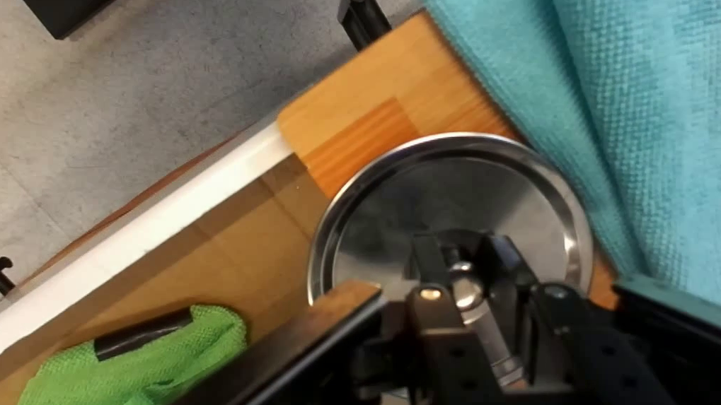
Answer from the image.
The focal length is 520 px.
Q1. Can you tell how far the surface at (152, 210) is from the camera? Roughly is fine.
A1. 19 cm

Q2. the camera and the surface at (595, 111) more than 6.8 cm apart? (Y/N)
A2. Y

Q3. Depth comparison between the surface at (312, 324) and the surface at (554, 232): which is farther?
A3. the surface at (554, 232)

Q4. I need to know which of the surface at (595, 46) and the surface at (458, 195) is farther from the camera.
A4. the surface at (458, 195)

